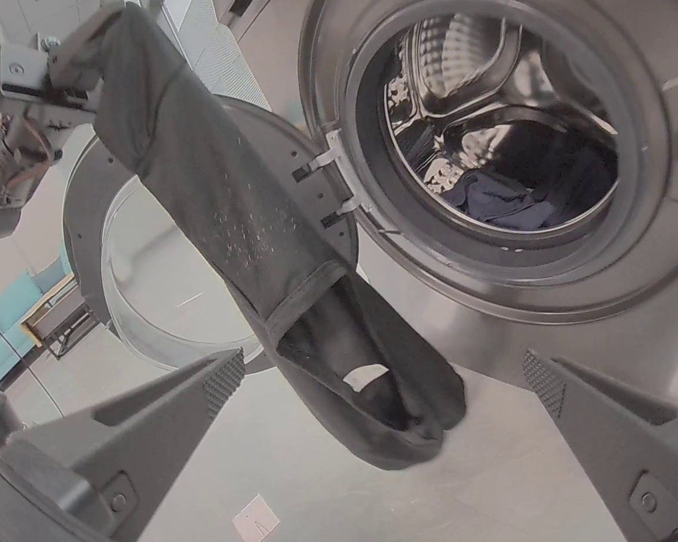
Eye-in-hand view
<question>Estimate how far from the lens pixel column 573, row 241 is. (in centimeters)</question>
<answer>26.0cm</answer>
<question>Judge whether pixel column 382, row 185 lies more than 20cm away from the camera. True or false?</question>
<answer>true</answer>
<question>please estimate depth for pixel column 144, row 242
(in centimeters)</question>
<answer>39.8cm</answer>
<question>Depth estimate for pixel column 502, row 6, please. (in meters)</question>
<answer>0.134m</answer>
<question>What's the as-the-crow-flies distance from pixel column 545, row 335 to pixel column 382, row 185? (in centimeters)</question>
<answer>29.6cm</answer>
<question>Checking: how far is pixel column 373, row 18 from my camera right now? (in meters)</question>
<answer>0.211m</answer>
